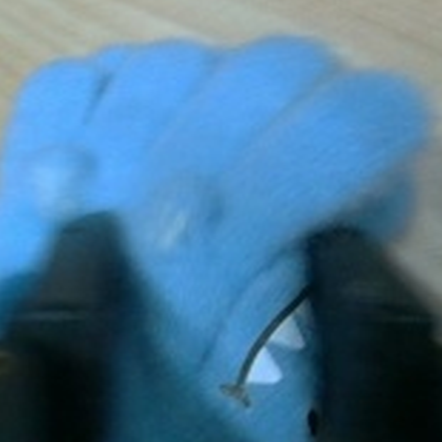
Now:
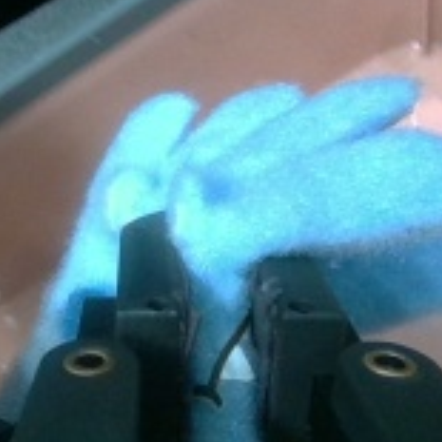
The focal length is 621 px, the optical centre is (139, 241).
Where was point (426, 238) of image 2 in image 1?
moved
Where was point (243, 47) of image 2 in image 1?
out of view
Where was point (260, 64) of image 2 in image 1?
out of view
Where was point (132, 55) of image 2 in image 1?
out of view
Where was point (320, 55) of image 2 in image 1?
out of view
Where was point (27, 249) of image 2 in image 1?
out of view
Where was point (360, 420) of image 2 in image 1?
on the gripper
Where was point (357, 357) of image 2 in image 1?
on the gripper
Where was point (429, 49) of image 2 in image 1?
out of view
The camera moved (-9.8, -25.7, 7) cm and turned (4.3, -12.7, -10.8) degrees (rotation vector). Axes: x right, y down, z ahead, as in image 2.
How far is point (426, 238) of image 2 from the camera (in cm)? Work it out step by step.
In image 1: it moved, so can't triangulate
Estimated depth: about 9.3 cm
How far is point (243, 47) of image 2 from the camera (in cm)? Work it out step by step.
In image 1: out of view, so can't triangulate
Estimated depth: about 22.1 cm
